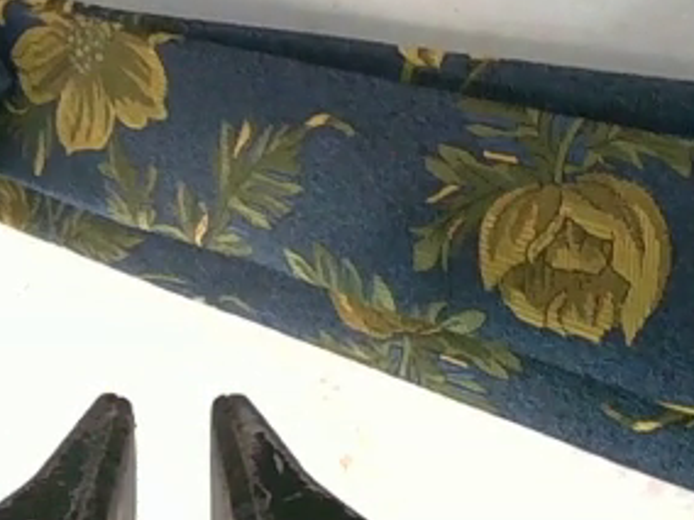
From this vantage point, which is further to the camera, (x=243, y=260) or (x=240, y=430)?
(x=243, y=260)

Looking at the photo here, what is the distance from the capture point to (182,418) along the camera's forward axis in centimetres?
20.4

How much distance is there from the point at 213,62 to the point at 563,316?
66 millimetres

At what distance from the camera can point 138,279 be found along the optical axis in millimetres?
202

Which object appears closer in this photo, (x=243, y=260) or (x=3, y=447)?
(x=243, y=260)

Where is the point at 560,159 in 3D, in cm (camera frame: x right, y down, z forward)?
(2.7, -1.3, 14.4)

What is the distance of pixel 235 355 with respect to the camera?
0.195m

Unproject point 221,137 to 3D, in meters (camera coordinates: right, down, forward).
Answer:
(-0.021, -0.019, 0.168)

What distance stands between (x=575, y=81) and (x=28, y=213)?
10.9 cm

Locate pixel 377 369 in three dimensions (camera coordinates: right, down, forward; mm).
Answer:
(4, 18, 172)

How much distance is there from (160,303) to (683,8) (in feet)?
0.343

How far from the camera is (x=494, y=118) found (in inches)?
5.81

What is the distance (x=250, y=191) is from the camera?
0.548ft

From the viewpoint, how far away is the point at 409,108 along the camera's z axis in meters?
0.153

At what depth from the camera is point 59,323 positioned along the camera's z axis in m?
0.215

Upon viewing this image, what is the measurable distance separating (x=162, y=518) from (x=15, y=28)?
0.102 m

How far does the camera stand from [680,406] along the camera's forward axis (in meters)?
0.142

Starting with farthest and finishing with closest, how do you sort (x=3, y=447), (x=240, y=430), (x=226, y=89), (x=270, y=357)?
(x=3, y=447)
(x=270, y=357)
(x=226, y=89)
(x=240, y=430)

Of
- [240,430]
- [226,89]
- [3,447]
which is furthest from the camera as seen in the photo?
[3,447]

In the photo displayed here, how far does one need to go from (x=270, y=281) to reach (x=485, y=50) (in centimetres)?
4.9

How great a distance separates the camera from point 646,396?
0.144 m

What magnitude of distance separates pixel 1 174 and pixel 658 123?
0.399 feet
